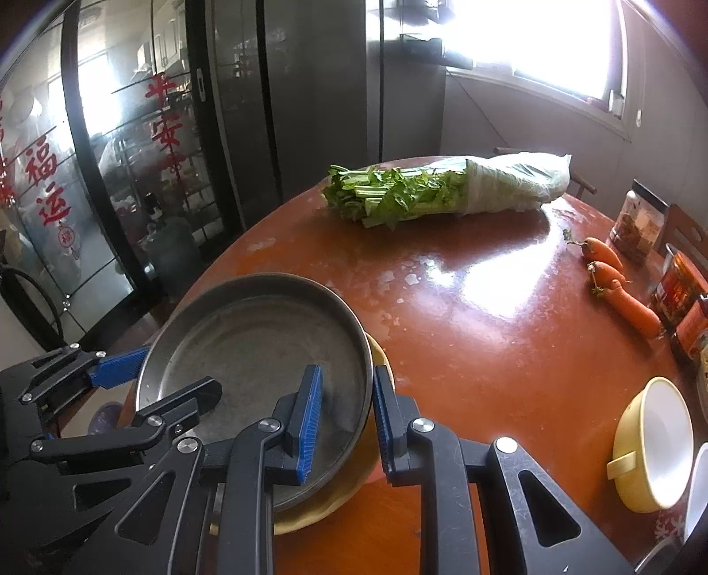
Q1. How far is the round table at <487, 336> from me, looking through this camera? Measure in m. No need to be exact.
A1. 0.20 m from the camera.

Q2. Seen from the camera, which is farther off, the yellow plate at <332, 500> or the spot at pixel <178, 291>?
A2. The spot at pixel <178, 291> is the more distant one.

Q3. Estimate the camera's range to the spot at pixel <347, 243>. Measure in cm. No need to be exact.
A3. 28 cm, roughly.

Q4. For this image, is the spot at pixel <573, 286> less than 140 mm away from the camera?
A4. no

